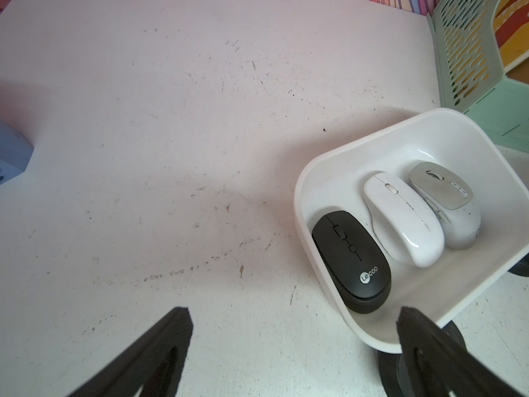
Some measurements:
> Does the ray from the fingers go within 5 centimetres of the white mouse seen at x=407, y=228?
Nope
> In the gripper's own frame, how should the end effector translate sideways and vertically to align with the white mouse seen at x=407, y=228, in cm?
Right 12.0 centimetres, then down 4.6 centimetres
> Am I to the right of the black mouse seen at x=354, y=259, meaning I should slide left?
Nope
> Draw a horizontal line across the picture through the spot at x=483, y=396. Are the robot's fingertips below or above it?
Above
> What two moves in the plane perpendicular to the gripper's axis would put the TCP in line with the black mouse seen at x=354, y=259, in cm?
Right 5.9 centimetres, then down 5.9 centimetres
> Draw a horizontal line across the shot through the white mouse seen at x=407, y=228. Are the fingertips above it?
Nope
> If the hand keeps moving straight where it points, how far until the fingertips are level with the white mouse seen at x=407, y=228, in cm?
Around 13.1 centimetres
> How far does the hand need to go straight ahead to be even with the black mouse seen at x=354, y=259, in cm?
Around 10.1 centimetres
